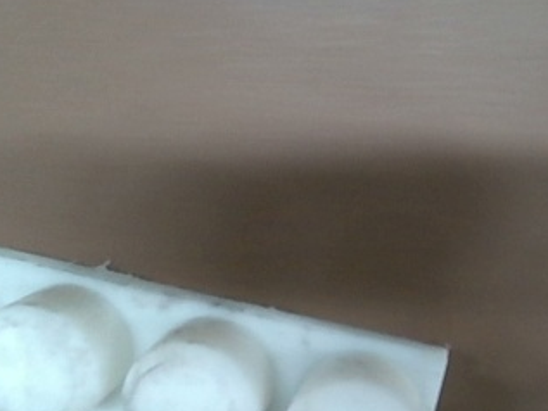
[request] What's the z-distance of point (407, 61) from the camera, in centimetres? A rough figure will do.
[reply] Around 13 centimetres.
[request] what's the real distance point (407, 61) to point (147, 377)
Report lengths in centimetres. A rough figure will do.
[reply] Around 8 centimetres.
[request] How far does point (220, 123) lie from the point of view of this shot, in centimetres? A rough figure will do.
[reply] Around 14 centimetres.
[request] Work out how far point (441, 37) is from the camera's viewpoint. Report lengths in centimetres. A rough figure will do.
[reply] Around 13 centimetres.
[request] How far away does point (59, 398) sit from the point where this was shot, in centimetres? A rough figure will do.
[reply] Around 13 centimetres.
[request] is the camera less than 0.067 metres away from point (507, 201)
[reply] No.
